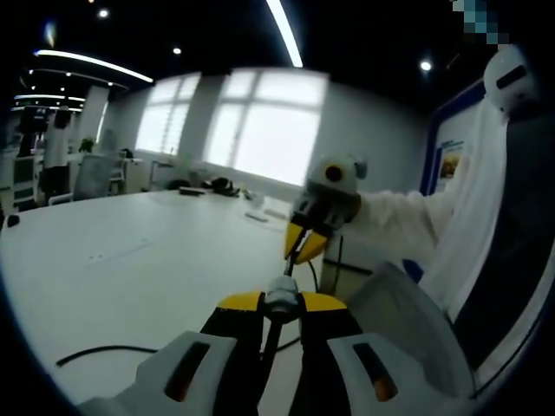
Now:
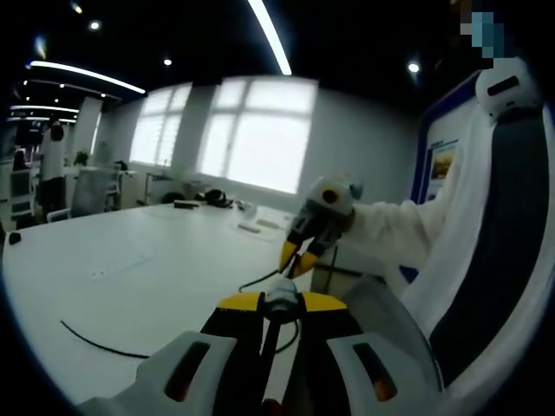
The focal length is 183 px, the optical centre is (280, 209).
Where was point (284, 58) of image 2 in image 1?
[296, 50]
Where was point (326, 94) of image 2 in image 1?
[337, 87]
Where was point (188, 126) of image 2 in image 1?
[196, 115]
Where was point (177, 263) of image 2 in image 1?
[180, 249]
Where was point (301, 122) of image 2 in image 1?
[311, 115]
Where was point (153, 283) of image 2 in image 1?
[153, 268]
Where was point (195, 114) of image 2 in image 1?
[203, 104]
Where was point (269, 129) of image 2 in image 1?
[278, 120]
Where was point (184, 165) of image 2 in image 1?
[190, 154]
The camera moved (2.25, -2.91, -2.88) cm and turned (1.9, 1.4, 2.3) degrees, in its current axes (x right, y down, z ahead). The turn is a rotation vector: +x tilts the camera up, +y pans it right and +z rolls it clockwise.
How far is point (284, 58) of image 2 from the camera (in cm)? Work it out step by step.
In image 1: (296, 50)
Lens distortion: too large to triangulate
Depth by eye ≈ 160.9 cm
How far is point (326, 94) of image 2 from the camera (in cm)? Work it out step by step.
In image 1: (337, 87)
Lens distortion: too large to triangulate
Depth by eye ≈ 218.6 cm
